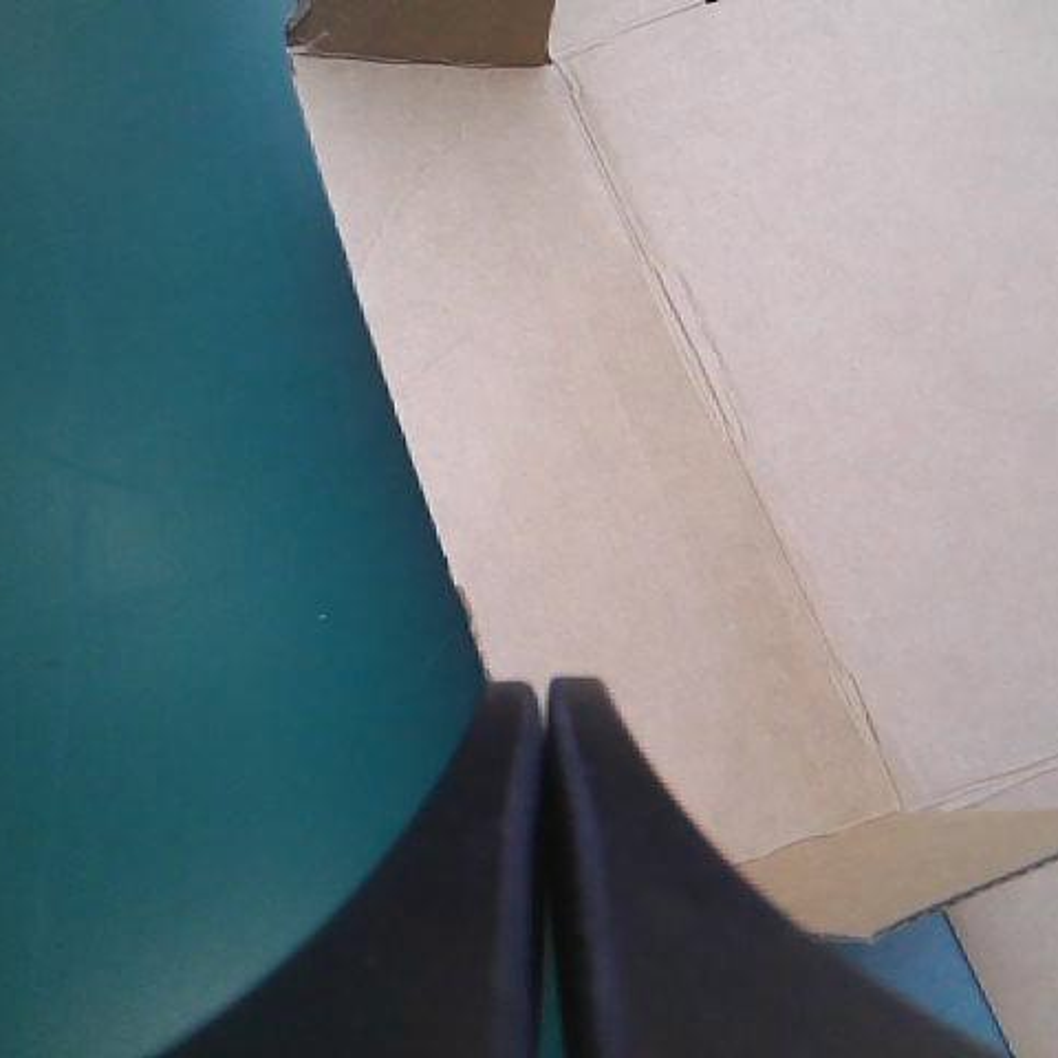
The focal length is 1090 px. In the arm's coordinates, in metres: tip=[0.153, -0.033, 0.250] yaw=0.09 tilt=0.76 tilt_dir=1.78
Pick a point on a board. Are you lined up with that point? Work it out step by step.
Board: pixel (898, 397)
Where the gripper would land, going straight down: (626, 852)
Offset right in the picture ≈ 0.089 m
Offset up in the picture ≈ 0.126 m
Picture right, in the arm's axes = (cos(yaw), sin(yaw)) = (cos(0.09), sin(0.09)) = (0.996, 0.090)
Picture up, in the arm's axes = (-sin(yaw), cos(yaw)) = (-0.090, 0.996)
Move = offset right × picture right + offset up × picture up = 0.089 × (0.996, 0.090) + 0.126 × (-0.090, 0.996) = (0.077, 0.134) m
Target = tip + move = (0.153, -0.033) + (0.077, 0.134) = (0.230, 0.101) m
Distance to move = √(0.077² + 0.134²) = 0.155 m
Lined up (within 0.02 m)? 0.155 ≥ 0.02, so no
